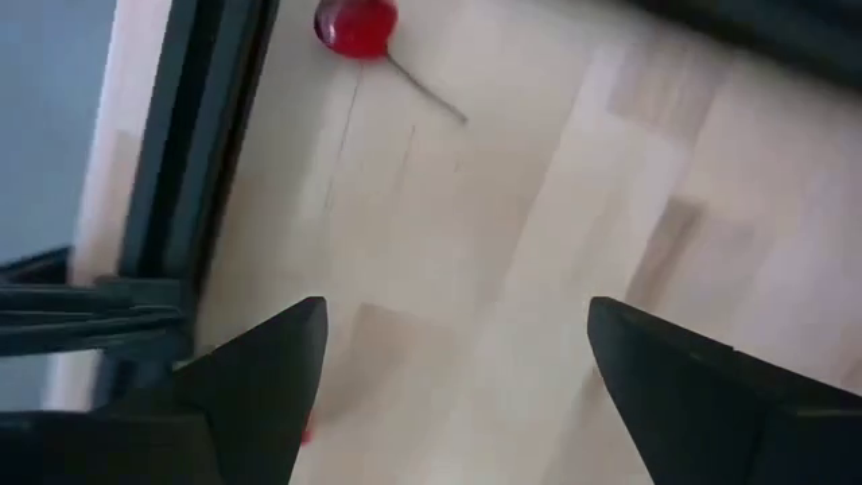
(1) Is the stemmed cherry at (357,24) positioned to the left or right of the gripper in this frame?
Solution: Easy: left.
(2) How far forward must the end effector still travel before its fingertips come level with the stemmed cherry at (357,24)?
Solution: About 0.042 m along the axis.
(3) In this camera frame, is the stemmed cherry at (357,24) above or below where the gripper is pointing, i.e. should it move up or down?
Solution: Move up in the image.
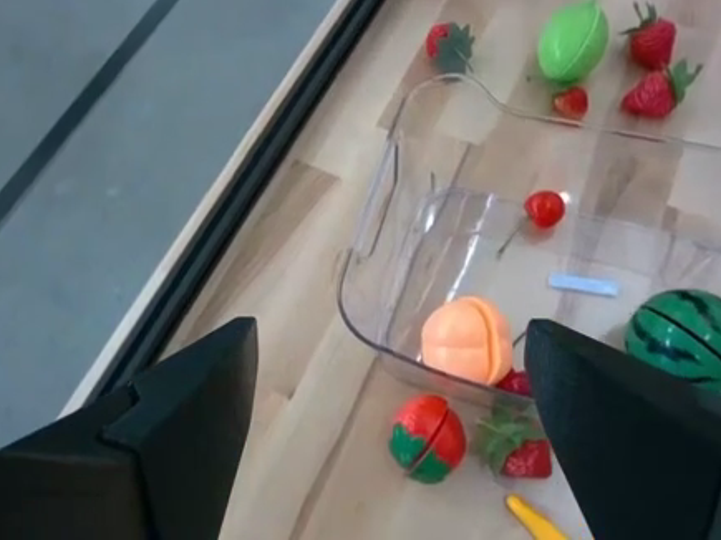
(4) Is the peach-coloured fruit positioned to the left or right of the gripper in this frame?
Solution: Easy: right.
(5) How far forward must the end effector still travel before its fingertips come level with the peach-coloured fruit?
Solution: About 0.171 m along the axis.
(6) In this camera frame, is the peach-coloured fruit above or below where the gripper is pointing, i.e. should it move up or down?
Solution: Move down in the image.
